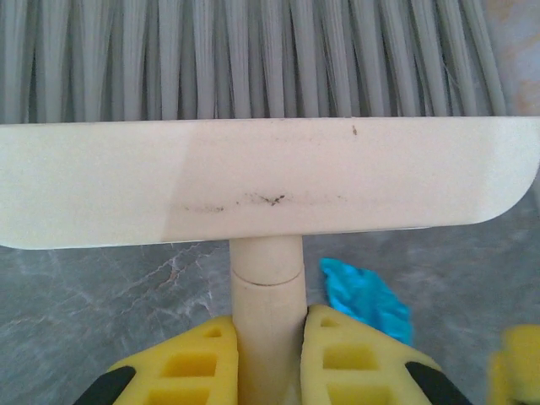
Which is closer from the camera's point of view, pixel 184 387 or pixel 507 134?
pixel 184 387

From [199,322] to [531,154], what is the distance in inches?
7.59

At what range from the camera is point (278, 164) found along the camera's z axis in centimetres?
7.3

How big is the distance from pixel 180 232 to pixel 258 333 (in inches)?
1.23

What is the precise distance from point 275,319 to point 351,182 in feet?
0.122

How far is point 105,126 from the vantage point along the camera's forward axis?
6.5 centimetres

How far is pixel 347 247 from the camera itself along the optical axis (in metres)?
0.257

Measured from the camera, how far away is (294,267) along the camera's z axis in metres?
0.082

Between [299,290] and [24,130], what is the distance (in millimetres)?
69

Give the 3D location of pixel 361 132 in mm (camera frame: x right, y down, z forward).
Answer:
(22, -16, 75)

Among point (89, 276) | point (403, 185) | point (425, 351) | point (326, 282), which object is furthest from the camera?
point (425, 351)

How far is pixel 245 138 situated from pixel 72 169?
1.39 inches

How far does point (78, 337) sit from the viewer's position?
0.192m

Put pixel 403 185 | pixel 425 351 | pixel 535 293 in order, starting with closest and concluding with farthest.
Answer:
pixel 403 185
pixel 425 351
pixel 535 293

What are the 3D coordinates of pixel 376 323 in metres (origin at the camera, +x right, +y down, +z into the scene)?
(0.082, 0.089, 0.244)

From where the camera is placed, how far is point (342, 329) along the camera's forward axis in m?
0.077

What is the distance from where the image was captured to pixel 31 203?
0.067m

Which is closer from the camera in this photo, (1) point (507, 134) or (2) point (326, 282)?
(1) point (507, 134)

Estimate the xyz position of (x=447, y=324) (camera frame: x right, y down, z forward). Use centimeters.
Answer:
(15.2, 10.1, 27.6)

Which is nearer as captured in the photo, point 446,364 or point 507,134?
point 507,134

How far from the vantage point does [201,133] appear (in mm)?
68

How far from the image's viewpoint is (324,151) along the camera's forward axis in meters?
0.074

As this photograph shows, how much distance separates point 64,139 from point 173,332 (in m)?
0.173
